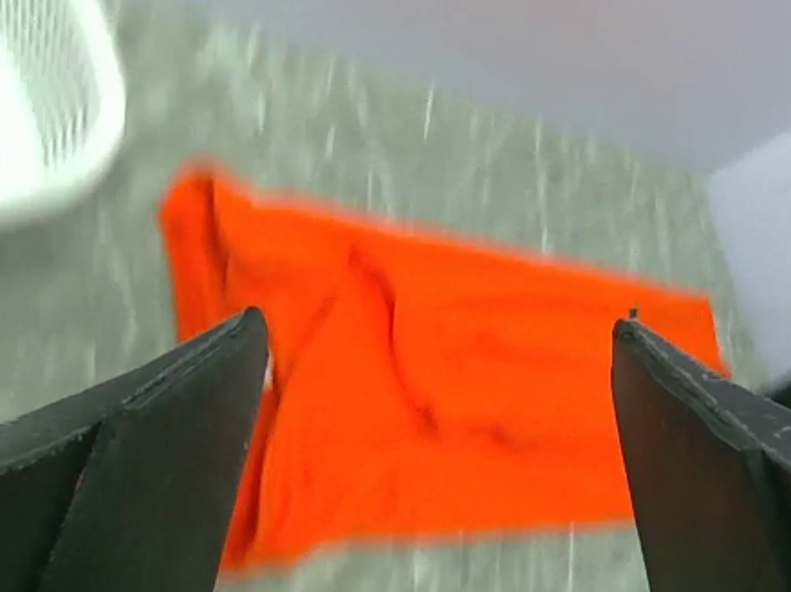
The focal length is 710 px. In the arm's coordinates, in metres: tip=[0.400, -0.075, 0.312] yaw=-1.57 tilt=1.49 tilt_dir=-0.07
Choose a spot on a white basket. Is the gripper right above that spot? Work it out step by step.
White basket: pixel (8, 98)
Where the gripper would land: (70, 542)
Gap right in the picture ≈ -0.106 m
Gap up in the picture ≈ 0.225 m
Picture right, in the arm's axes = (cos(yaw), sin(yaw)) = (cos(-1.57), sin(-1.57)) = (0.001, -1.000)
Picture up, in the arm's axes = (-sin(yaw), cos(yaw)) = (1.000, 0.001)
Move = gap right × picture right + gap up × picture up = -0.106 × (0.001, -1.000) + 0.225 × (1.000, 0.001) = (0.225, 0.106) m
Goal = tip + move = (0.400, -0.075) + (0.225, 0.106) = (0.625, 0.031) m
Length of the move = √(0.225² + 0.106²) = 0.249 m
Lined up (within 0.02 m)? 0.249 ≥ 0.02, so no
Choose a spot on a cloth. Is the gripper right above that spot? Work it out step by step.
Cloth: pixel (437, 401)
Where the gripper would land: (70, 542)
Gap right in the picture ≈ 0.214 m
Gap up in the picture ≈ 0.126 m
Picture right, in the arm's axes = (cos(yaw), sin(yaw)) = (cos(-1.57), sin(-1.57)) = (0.001, -1.000)
Picture up, in the arm's axes = (-sin(yaw), cos(yaw)) = (1.000, 0.001)
Move = gap right × picture right + gap up × picture up = 0.214 × (0.001, -1.000) + 0.126 × (1.000, 0.001) = (0.126, -0.214) m
Goal = tip + move = (0.400, -0.075) + (0.126, -0.214) = (0.526, -0.289) m
Length of the move = √(0.126² + (-0.214)²) = 0.248 m
Lined up (within 0.02 m)? 0.248 ≥ 0.02, so no
